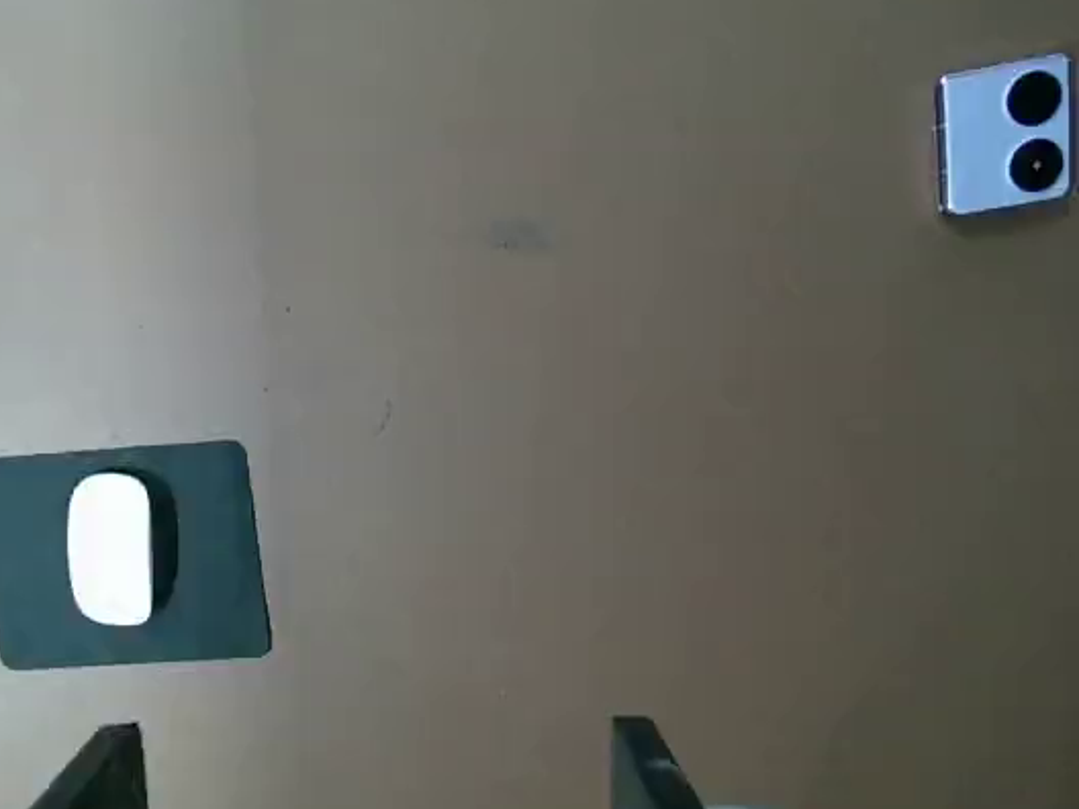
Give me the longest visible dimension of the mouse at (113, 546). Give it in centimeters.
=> 11.0 cm end to end.
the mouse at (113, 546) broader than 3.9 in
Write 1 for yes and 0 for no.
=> 0
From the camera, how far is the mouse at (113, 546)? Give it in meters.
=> Somewhere near 0.554 m.
